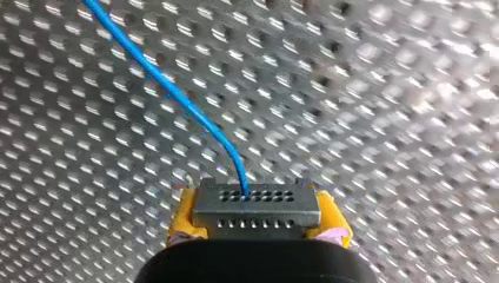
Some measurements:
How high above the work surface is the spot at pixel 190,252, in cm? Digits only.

14.6

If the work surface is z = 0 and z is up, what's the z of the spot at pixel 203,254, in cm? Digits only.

14.6

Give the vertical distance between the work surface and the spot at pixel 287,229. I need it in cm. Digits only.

11.0

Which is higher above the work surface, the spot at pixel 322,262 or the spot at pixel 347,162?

spot at pixel 322,262

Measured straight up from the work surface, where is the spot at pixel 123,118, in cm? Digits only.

0.0

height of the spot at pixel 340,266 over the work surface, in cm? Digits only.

14.3

